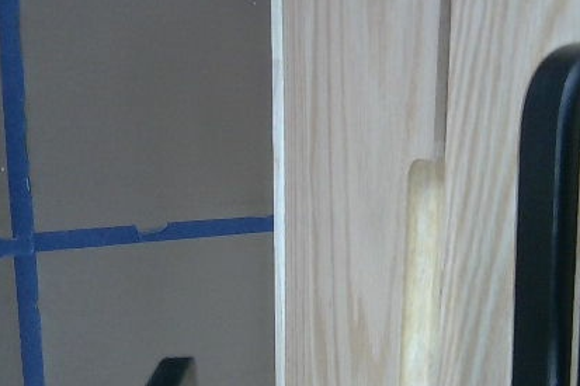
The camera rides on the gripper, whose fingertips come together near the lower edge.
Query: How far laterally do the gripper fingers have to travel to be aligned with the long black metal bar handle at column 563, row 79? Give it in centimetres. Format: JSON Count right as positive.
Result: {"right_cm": 3.3}
